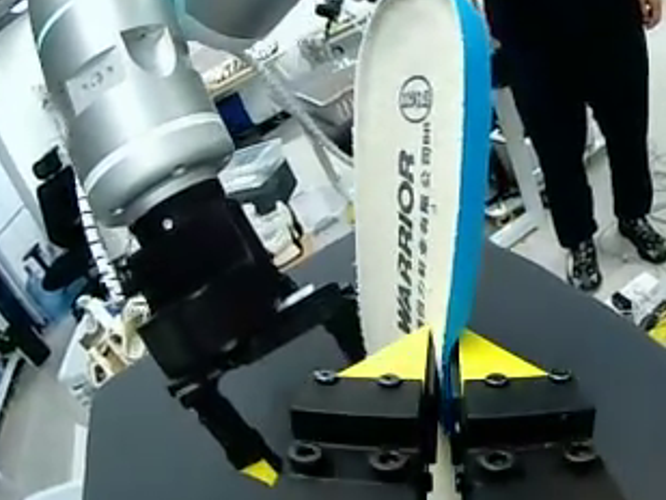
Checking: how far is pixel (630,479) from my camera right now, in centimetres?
25.4 cm
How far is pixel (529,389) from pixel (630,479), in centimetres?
28.1 cm
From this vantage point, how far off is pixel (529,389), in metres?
0.084 m
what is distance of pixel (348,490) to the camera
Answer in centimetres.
7.1 cm
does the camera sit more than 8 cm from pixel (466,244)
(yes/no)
Yes
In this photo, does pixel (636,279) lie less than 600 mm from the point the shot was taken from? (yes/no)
No
